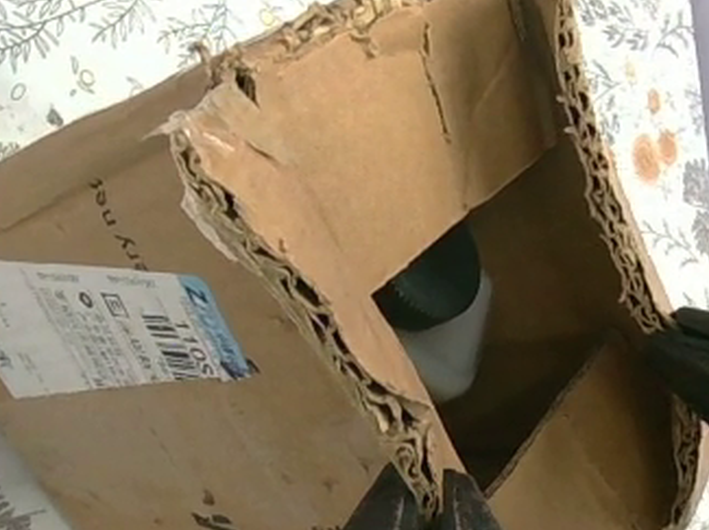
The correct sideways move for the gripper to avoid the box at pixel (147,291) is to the right.
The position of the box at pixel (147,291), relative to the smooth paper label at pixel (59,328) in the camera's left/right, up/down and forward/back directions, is 3.7 cm to the right, 0.5 cm up and 4.0 cm back.
